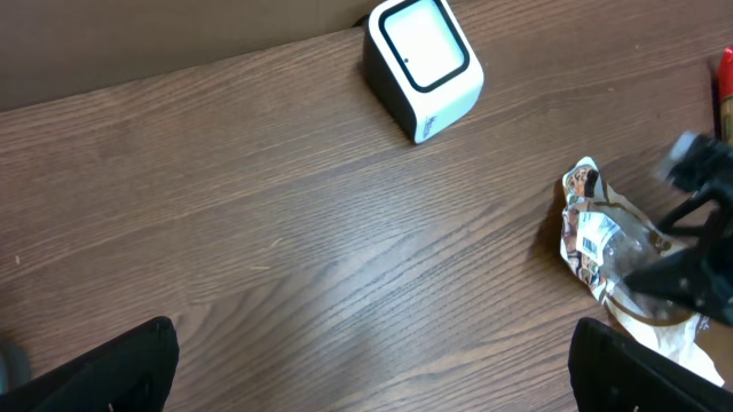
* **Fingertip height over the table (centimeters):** 26.6
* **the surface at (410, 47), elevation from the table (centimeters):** 7.9
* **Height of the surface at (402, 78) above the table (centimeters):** 7.2
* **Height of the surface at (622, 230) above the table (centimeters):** 3.3
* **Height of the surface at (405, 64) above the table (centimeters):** 7.5
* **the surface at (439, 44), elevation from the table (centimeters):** 7.6
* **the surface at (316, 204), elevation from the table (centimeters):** 0.0
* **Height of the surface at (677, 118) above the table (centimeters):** 0.0
